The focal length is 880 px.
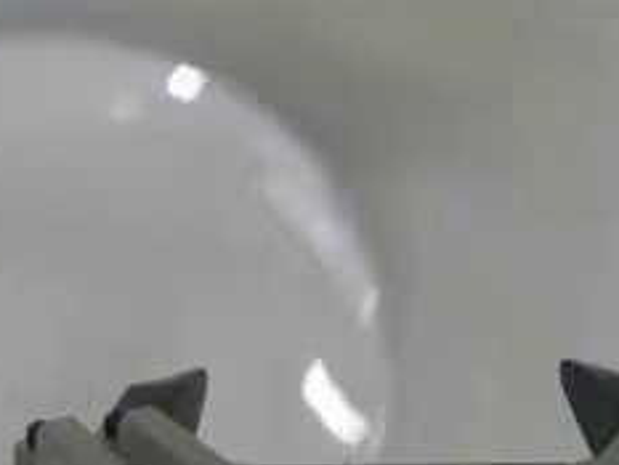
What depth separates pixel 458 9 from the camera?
0.472m

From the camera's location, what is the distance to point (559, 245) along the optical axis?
1.665 feet

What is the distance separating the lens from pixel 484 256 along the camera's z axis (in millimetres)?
490

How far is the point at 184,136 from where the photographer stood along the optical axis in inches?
16.09

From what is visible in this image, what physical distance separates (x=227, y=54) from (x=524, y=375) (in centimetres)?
24.9

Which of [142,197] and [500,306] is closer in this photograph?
[142,197]

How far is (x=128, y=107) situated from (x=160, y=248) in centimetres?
6.8

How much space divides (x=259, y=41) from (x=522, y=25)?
0.515 feet

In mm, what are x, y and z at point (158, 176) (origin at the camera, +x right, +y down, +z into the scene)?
(-70, -26, 412)

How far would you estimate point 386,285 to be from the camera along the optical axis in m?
0.469

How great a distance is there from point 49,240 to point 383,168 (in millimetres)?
173

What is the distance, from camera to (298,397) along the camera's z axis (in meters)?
0.445

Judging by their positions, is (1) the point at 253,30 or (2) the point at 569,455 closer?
(1) the point at 253,30

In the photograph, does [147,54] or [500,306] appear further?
[500,306]

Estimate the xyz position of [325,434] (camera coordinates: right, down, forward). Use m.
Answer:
(0.009, 0.102, 0.451)

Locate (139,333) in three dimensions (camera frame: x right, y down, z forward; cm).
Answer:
(-7.9, 4.7, 41.7)

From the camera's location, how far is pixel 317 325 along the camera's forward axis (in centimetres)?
44.2

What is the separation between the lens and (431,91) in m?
0.469

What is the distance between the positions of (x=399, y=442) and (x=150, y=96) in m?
0.228

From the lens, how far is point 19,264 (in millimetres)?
396

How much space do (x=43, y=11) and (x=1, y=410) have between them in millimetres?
179
